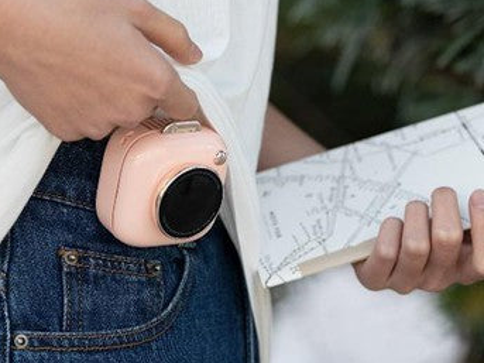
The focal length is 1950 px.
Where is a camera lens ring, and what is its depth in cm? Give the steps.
Pixel: (181, 189)
Edge pixels: (164, 232), (215, 171)
Span in pixels = sqrt((215 - 164)^2 + (232 - 171)^2) = 80 px
Real span: about 4.7 cm
Depth = focal length * real span / span in pixels = 1950 * 4.7 / 80 = 114.6 cm
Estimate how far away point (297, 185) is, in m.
1.32
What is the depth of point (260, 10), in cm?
126.5
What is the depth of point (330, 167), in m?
1.33
